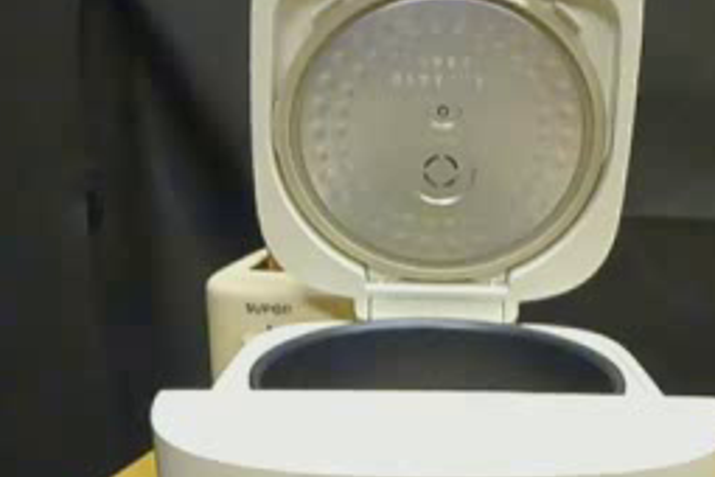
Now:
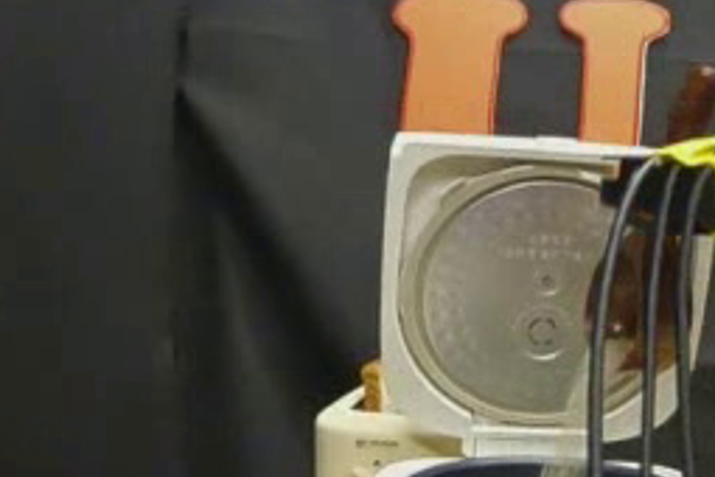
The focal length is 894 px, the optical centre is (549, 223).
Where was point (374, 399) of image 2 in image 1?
[269, 258]
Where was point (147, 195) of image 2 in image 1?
[59, 59]
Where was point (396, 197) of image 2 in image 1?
[264, 19]
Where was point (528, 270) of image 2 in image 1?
[421, 99]
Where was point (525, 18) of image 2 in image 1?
out of view
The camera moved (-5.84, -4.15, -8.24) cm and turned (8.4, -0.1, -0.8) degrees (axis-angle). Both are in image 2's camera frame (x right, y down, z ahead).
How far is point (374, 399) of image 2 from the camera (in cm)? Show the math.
Match in image 1: (269, 258)
Lens distortion: too large to triangulate
Depth ~ 71.5 cm
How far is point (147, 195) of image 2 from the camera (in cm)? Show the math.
Match in image 1: (59, 59)
Lens distortion: too large to triangulate
Depth ~ 90.8 cm
